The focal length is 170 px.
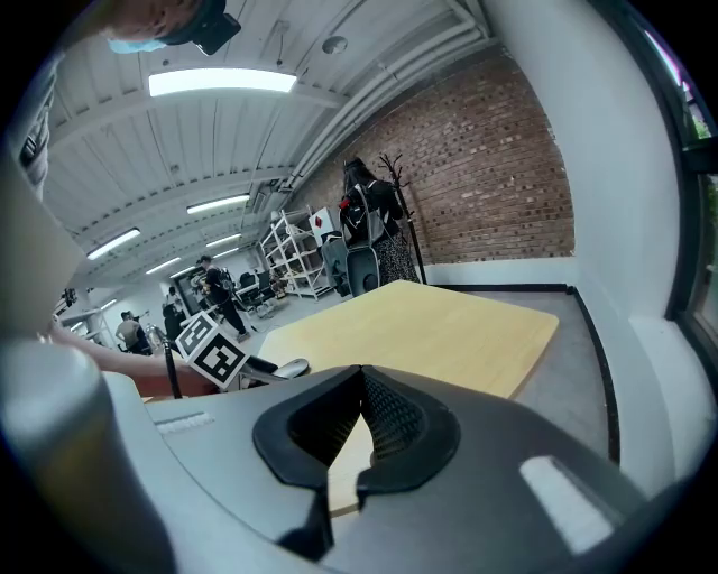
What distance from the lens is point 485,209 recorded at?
1.420 meters

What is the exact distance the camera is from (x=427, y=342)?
0.305 meters

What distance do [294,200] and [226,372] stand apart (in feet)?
14.618

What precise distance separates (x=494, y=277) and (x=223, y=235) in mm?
6131

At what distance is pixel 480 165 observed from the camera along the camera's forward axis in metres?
1.260

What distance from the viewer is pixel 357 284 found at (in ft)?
4.344

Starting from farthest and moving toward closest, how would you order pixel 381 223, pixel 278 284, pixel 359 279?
pixel 278 284 > pixel 359 279 > pixel 381 223

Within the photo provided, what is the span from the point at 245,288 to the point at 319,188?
2.954 metres

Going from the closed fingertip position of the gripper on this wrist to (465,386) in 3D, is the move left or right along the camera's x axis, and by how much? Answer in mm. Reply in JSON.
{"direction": "right", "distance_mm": 146}

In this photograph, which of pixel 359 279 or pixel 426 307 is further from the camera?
pixel 359 279

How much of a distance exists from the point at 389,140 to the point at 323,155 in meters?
1.180

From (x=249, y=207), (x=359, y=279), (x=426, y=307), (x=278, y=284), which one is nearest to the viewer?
(x=426, y=307)

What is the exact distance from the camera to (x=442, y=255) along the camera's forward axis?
1.949 meters

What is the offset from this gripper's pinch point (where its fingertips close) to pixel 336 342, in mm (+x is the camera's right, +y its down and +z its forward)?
(-58, 97, 305)

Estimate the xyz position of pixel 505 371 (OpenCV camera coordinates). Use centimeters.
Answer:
(19.9, 12.3, 17.9)

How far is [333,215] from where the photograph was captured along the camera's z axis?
2277 millimetres

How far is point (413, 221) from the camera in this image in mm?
2030

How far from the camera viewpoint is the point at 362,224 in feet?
3.816

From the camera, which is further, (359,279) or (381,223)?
(359,279)

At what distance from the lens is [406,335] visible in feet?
1.143

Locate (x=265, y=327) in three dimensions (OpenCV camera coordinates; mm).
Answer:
(-1799, 837, 2863)

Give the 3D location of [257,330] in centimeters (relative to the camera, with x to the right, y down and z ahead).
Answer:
(-194.6, 88.0, 281.9)

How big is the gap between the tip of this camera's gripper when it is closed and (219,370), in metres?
0.206

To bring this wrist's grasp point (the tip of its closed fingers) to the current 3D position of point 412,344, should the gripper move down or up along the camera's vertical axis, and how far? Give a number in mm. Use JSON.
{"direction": "down", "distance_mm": 68}

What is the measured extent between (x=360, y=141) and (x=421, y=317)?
265.5 cm

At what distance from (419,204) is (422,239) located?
43.2 cm

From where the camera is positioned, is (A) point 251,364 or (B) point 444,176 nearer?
(A) point 251,364
